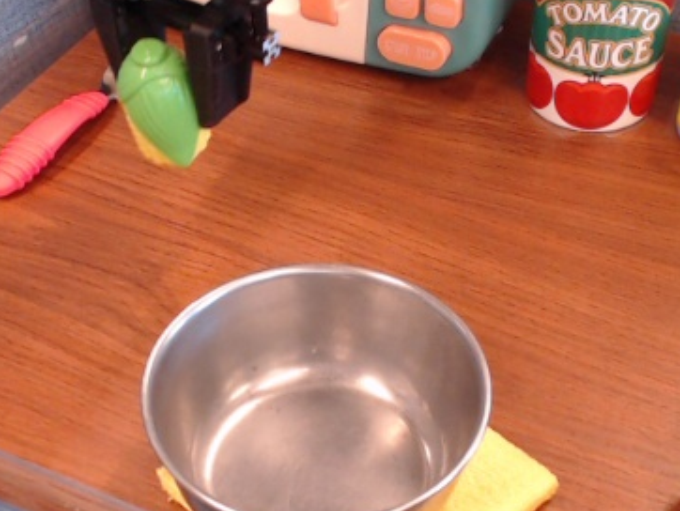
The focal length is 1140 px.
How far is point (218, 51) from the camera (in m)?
0.443
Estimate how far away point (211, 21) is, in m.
0.440
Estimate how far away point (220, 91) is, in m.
0.458
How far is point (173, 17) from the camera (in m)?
0.456
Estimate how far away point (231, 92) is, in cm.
47.8
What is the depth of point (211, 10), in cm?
43.9
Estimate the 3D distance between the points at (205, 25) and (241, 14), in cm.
1.6
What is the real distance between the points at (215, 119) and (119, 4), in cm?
5.9
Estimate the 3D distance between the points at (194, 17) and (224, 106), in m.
0.042
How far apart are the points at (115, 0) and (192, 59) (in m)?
0.044
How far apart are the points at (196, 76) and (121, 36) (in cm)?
4.3
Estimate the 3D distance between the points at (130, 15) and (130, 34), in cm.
0.8
